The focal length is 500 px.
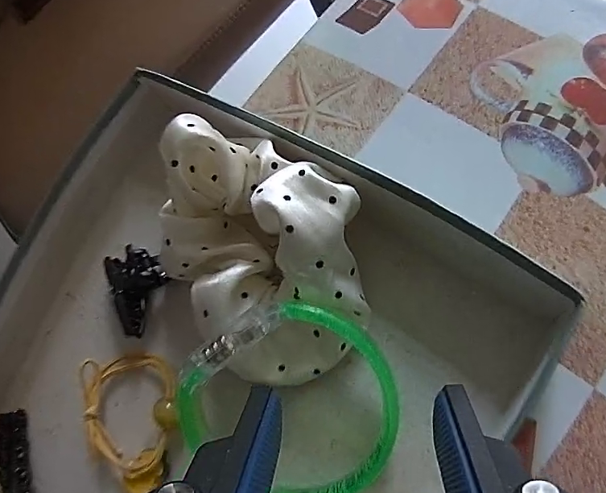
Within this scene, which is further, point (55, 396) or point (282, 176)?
point (55, 396)

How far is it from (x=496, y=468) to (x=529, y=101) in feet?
0.553

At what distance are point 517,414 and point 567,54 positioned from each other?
166 mm

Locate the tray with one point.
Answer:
(553, 308)

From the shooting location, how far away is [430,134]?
0.204 metres

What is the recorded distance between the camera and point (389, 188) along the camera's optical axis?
0.167 meters

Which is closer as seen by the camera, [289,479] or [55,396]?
[289,479]

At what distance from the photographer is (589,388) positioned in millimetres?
157

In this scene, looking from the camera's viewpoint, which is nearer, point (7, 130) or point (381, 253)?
point (381, 253)

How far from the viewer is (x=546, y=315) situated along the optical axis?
0.505ft

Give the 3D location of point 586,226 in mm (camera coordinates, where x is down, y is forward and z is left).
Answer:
(-9, 174, -112)

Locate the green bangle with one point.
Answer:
(359, 452)

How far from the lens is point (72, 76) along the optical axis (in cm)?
47.2

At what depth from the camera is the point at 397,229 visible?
0.179m

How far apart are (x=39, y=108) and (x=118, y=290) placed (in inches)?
15.25

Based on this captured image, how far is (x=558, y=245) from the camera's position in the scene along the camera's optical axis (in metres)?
0.175

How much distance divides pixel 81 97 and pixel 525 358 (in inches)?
18.39

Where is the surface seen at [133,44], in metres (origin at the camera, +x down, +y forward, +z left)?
(-0.206, 0.457, 0.175)

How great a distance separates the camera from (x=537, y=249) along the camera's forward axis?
0.582ft
